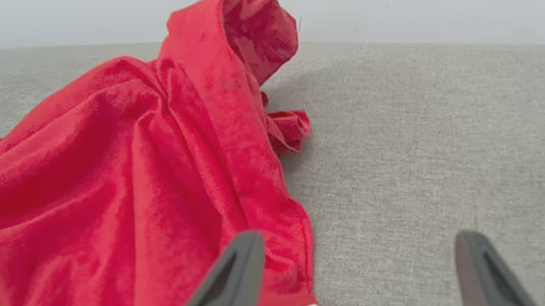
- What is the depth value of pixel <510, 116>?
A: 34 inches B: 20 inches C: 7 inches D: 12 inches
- D
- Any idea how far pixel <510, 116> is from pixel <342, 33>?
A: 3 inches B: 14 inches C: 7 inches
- B
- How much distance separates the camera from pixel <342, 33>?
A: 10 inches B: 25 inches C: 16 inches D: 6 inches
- B
